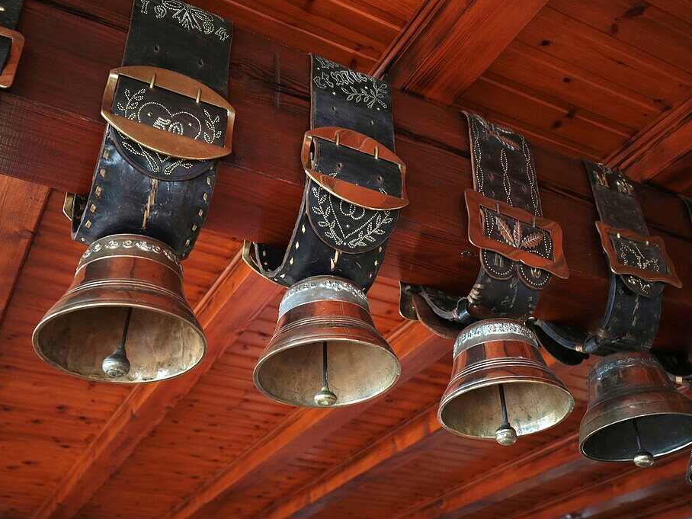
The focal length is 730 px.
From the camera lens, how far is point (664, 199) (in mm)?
2333

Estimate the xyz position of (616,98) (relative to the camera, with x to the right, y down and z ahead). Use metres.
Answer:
(0.84, -0.50, 2.22)

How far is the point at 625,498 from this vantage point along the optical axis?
4.26m

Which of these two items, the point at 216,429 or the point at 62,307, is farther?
the point at 216,429

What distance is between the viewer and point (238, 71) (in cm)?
165

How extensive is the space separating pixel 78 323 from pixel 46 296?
1.53 m

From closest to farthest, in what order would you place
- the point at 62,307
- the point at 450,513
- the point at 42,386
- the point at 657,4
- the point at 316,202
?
the point at 62,307 < the point at 316,202 < the point at 657,4 < the point at 42,386 < the point at 450,513

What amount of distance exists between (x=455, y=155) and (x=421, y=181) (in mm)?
175

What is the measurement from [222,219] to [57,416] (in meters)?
2.70

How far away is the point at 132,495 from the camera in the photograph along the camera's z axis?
15.8 feet

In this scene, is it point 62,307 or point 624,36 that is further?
point 624,36

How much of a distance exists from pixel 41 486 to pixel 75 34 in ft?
12.9

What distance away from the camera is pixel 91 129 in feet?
4.54

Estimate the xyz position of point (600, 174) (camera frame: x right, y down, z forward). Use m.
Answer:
(0.77, -0.26, 2.17)

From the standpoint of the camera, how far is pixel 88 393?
3.61 meters

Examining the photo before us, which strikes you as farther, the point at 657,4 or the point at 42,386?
the point at 42,386

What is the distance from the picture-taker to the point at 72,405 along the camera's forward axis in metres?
3.71

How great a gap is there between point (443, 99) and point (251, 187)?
2.45ft

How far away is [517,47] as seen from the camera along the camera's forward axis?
2073mm

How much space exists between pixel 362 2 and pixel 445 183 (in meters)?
0.54

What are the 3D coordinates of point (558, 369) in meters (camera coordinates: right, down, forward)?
(0.92, 0.47, 3.13)

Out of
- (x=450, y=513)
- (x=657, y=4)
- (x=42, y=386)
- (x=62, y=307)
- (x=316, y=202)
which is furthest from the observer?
(x=450, y=513)

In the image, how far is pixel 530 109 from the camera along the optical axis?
2277 mm
